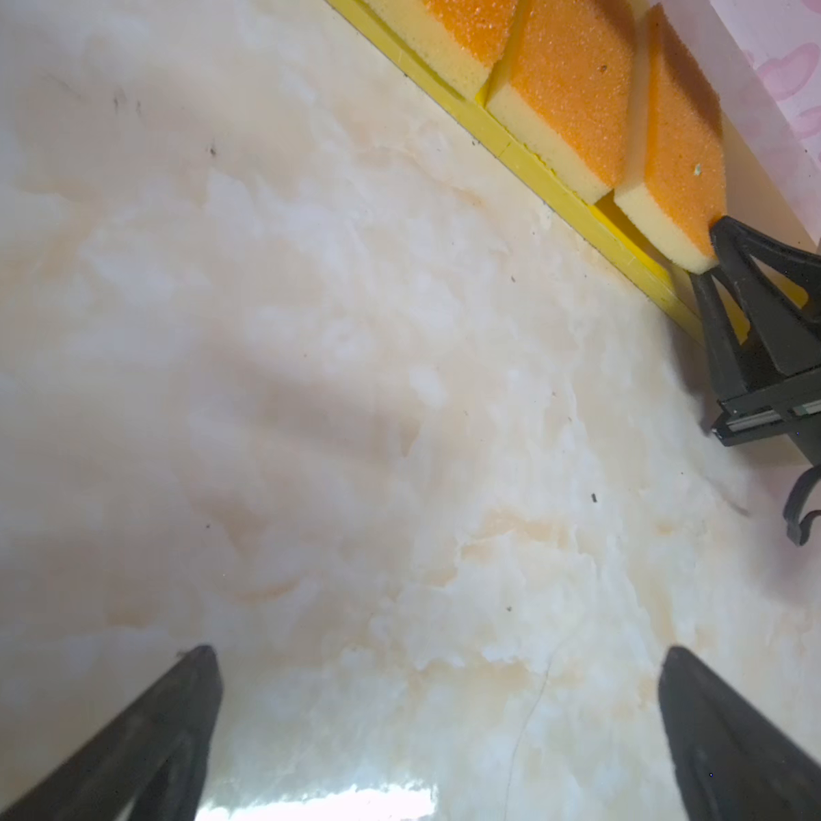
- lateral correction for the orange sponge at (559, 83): right
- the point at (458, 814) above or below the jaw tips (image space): below
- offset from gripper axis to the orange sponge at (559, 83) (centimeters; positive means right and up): [6, 12]
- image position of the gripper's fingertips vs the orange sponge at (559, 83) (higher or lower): lower
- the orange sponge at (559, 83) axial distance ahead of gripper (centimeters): 17
